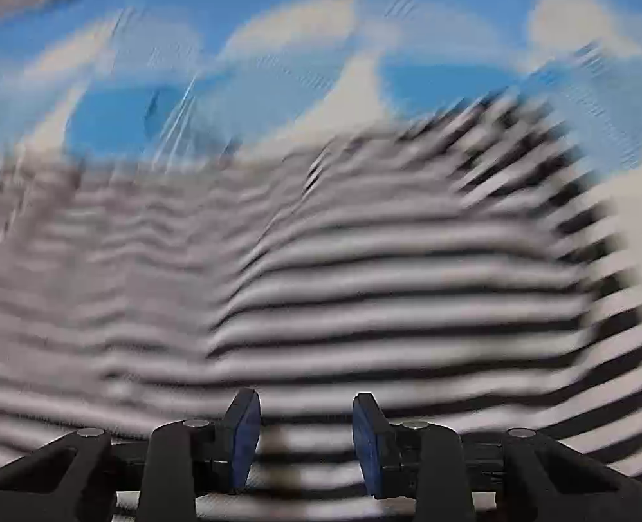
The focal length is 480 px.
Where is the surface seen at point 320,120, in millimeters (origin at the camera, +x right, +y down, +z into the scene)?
(0, -103, 344)

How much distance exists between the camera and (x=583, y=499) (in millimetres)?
60

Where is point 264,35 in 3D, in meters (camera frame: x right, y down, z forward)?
(-0.056, -0.228, 0.446)

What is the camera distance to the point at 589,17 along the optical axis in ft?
1.370

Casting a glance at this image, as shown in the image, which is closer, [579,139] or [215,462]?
[215,462]

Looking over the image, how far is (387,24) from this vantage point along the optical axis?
43.3cm

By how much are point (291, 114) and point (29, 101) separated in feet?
1.052

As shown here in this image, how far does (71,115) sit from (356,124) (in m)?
0.280

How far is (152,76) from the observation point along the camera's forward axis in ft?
1.396

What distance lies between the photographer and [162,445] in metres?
0.084

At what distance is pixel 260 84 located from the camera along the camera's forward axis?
1.270 ft

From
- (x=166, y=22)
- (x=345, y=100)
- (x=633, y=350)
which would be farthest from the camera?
(x=166, y=22)

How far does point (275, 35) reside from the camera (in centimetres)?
44.4

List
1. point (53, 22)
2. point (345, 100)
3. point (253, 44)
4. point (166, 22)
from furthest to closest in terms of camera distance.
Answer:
point (53, 22) > point (166, 22) > point (253, 44) > point (345, 100)

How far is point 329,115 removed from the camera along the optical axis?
0.347 m

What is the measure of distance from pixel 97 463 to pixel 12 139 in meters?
0.457

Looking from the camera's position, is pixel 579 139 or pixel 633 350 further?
pixel 579 139

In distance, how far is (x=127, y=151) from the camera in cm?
35.6

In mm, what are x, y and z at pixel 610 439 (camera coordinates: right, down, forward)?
(132, 78, 178)

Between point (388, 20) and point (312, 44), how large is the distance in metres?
0.085

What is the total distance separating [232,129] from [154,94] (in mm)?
112

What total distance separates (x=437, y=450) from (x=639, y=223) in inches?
9.81

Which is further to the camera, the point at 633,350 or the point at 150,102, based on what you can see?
the point at 150,102
